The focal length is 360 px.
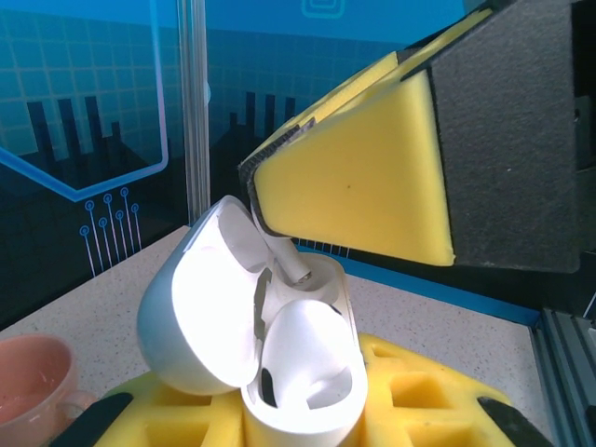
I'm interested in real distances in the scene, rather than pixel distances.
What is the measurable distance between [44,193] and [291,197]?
586mm

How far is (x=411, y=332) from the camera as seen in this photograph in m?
0.56

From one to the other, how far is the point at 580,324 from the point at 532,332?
8.7 centimetres

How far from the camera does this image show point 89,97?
55.7 cm

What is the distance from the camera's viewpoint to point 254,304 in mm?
69

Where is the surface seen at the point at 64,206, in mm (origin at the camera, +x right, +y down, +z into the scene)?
(-364, -26, 561)

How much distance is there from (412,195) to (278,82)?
2.212 feet

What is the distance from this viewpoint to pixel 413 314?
601 mm

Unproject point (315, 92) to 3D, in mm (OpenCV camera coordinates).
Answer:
(32, -239, 663)

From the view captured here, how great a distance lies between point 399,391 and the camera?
6.6 centimetres

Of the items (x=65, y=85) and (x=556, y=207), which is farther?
(x=65, y=85)

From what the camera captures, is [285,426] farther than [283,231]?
No

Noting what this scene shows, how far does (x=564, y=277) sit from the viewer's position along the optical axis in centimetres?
60.7

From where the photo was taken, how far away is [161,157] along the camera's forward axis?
727 millimetres

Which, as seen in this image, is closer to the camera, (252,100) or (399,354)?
(399,354)

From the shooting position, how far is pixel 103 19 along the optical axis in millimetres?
549

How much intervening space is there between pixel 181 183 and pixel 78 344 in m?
0.40

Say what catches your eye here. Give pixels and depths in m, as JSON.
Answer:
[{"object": "white charging case", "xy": [303, 424], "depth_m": 0.052}, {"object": "lid", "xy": [196, 317], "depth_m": 0.051}]
